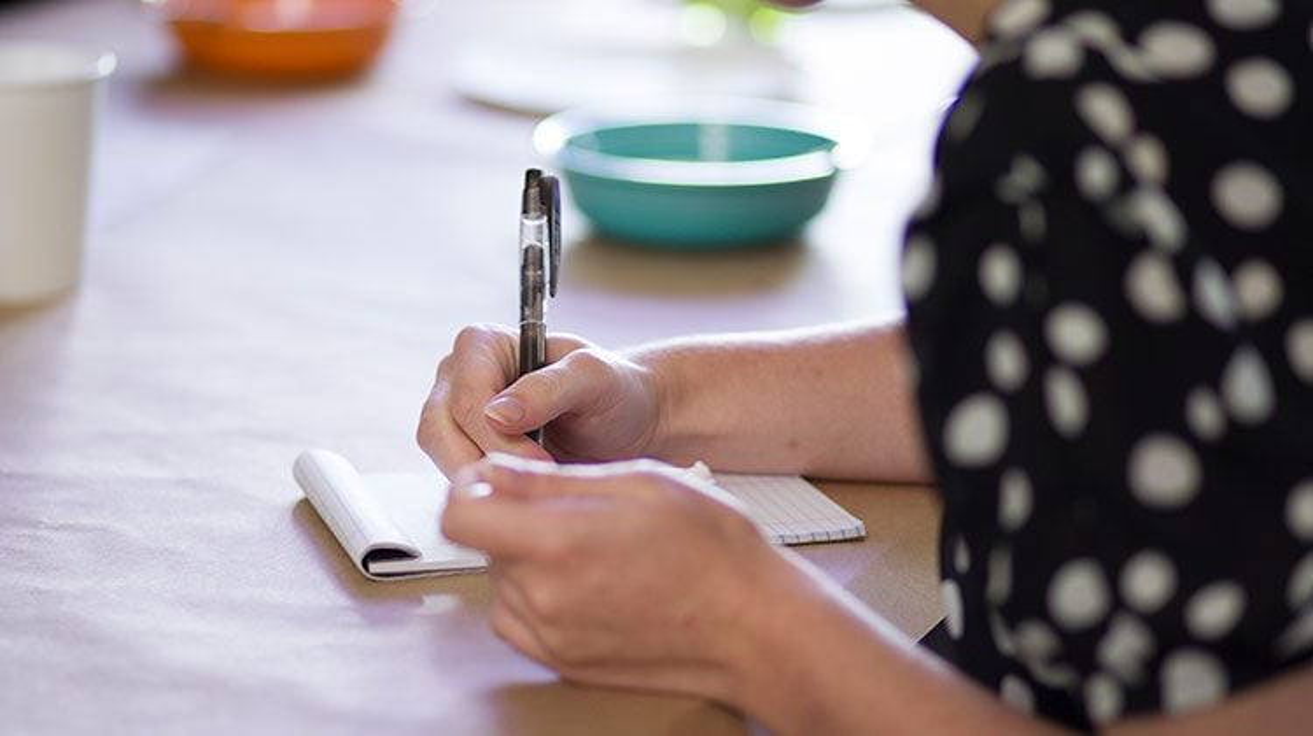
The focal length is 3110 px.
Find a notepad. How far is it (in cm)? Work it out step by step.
Position in the image: (419, 503)
Opposite edges: (319, 514), (860, 519)
Apparent size = √((860 − 319)² + (519 − 514)²) = 541 px
Real size ≈ 16.8 cm
Depth = focal length × real size / apparent size = 3110 × 16.8 / 541 = 96.6 cm
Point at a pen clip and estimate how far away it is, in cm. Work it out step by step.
Position in the image: (552, 228)
Opposite edges: (548, 176), (554, 297)
Apparent size = √((554 − 548)² + (297 − 176)²) = 121 px
Real size ≈ 3.8 cm
Depth = focal length × real size / apparent size = 3110 × 3.8 / 121 = 97.7 cm
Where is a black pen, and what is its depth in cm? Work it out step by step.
Position in the image: (538, 267)
Opposite edges: (531, 435), (541, 172)
Apparent size = √((541 − 531)² + (435 − 172)²) = 263 px
Real size ≈ 8.2 cm
Depth = focal length × real size / apparent size = 3110 × 8.2 / 263 = 97.0 cm
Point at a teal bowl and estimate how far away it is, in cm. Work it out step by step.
Position in the image: (699, 170)
Opposite edges: (538, 149), (853, 163)
Apparent size = √((853 − 538)² + (163 − 149)²) = 315 px
Real size ≈ 13.0 cm
Depth = focal length × real size / apparent size = 3110 × 13.0 / 315 = 128.3 cm
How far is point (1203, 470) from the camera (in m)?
0.775
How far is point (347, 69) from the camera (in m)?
1.586
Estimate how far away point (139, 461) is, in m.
1.006
